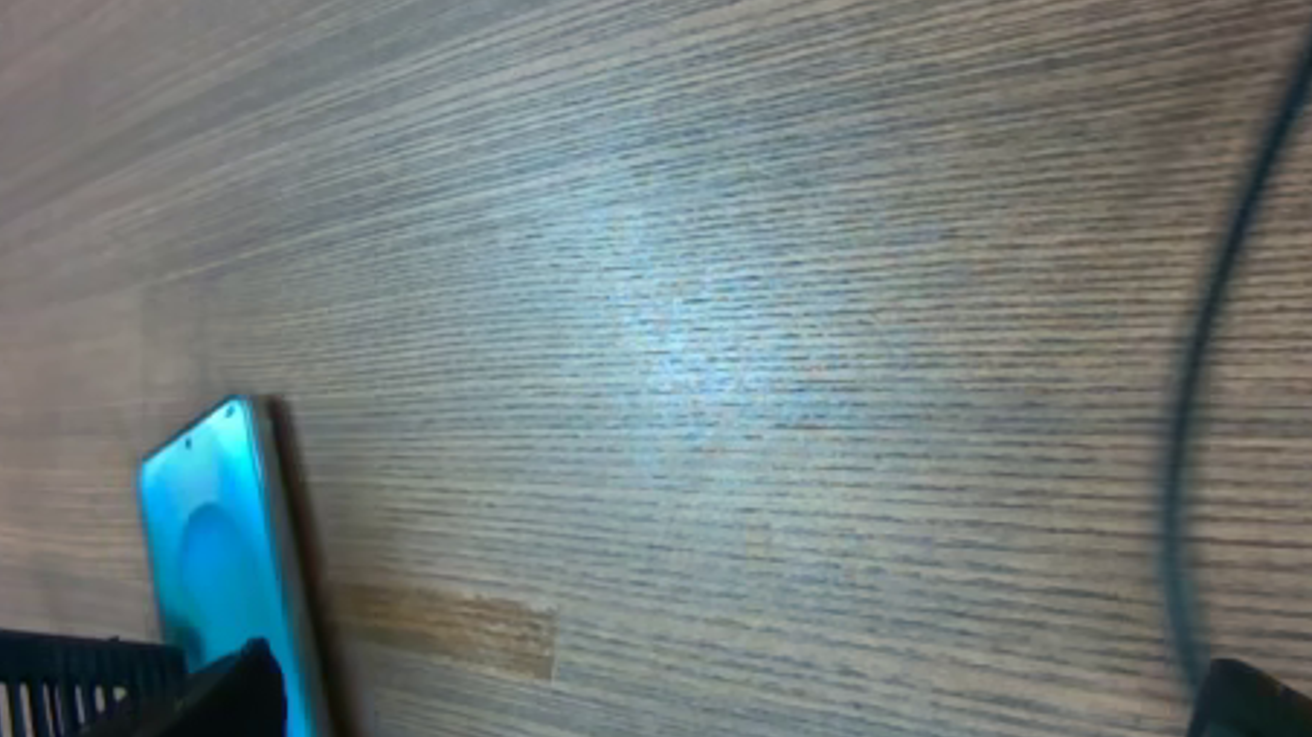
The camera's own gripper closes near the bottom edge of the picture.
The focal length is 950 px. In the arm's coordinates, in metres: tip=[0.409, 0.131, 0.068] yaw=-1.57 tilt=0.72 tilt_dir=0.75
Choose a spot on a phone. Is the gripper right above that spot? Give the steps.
Phone: at (213, 491)
Where the gripper would land: (975, 587)
Gap right in the image ≈ -0.220 m
Gap up in the image ≈ 0.008 m
Image right, in the arm's axes = (cos(yaw), sin(yaw)) = (cos(-1.57), sin(-1.57)) = (0.001, -1.000)
Image up, in the arm's axes = (-sin(yaw), cos(yaw)) = (1.000, 0.001)
Move = gap right × image right + gap up × image up = -0.220 × (0.001, -1.000) + 0.008 × (1.000, 0.001) = (0.008, 0.220) m
Goal = tip + move = (0.409, 0.131) + (0.008, 0.220) = (0.417, 0.351) m
Distance to move = √(0.008² + 0.220²) = 0.220 m
Lined up (within 0.02 m)? 0.220 ≥ 0.02, so no
